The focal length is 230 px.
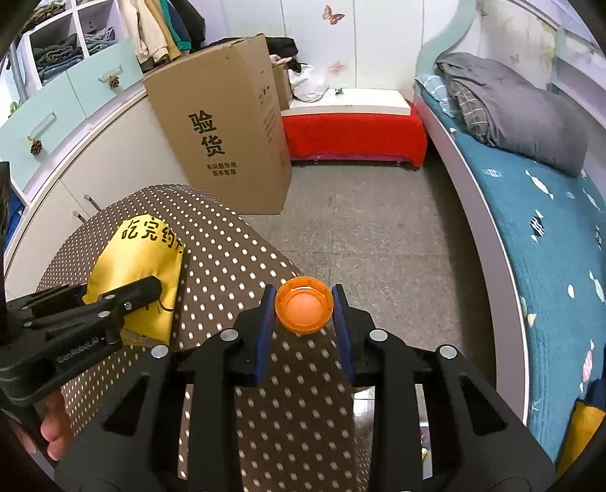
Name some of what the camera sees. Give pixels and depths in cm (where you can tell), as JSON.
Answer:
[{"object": "grey pillow", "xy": [530, 114]}, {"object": "bed", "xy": [530, 235]}, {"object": "cardboard box", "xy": [227, 140], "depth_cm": 86.0}]

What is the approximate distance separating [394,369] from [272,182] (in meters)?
1.032

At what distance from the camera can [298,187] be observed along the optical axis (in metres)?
1.277

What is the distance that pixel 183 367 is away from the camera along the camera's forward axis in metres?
0.062

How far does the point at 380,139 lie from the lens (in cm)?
112.5

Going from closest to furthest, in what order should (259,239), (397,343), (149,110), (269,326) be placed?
(397,343) → (269,326) → (259,239) → (149,110)

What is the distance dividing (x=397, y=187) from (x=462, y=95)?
622mm

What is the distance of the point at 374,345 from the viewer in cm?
7.2

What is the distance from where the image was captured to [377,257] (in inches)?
37.72

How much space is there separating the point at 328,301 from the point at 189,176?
115.0 centimetres

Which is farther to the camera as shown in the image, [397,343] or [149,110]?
[149,110]

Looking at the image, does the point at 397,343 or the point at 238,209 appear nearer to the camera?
the point at 397,343

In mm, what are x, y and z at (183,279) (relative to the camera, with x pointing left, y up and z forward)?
(107, -41, 185)

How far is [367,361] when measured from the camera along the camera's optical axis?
6.9cm

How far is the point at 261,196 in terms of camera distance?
110.7 centimetres

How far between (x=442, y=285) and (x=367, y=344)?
952 mm

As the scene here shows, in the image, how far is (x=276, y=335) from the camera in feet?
0.484

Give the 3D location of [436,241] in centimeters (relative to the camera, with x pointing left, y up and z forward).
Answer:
(-61.1, -3.7, 96.4)
